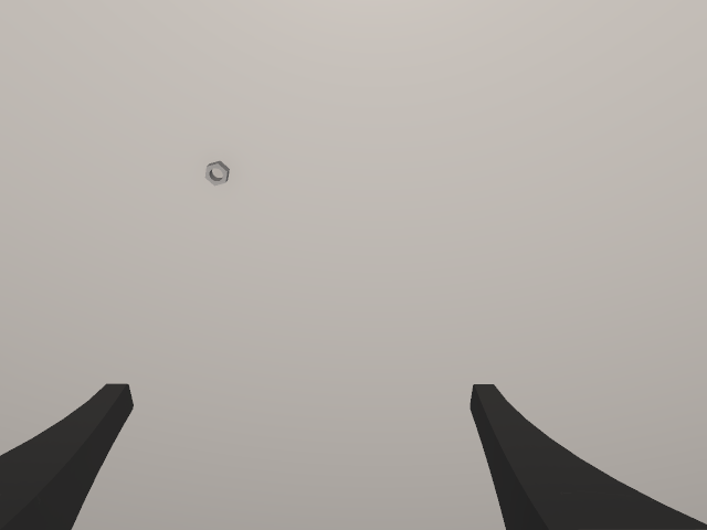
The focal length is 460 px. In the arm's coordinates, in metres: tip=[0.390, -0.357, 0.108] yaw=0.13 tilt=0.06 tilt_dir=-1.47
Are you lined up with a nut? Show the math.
Nut: at (211, 176)
Where the gripper would land: (329, 164)
Error right in the picture ~ -0.074 m
Error up in the picture ~ -0.008 m
Picture right, in the arm's axes = (cos(yaw), sin(yaw)) = (cos(0.13), sin(0.13)) = (0.992, 0.130)
Picture up, in the arm's axes = (-sin(yaw), cos(yaw)) = (-0.130, 0.992)
Move = error right * picture right + error up * picture up = -0.074 * (0.992, 0.130) + (-0.008) * (-0.130, 0.992) = (-0.072, -0.018) m
Target = tip + move = (0.390, -0.357) + (-0.072, -0.018) = (0.318, -0.375) m
Length of the move = sqrt((-0.072)**2 + (-0.018)**2) = 0.074 m
Lined up (within 0.02 m)? 0.074 >= 0.02, so no
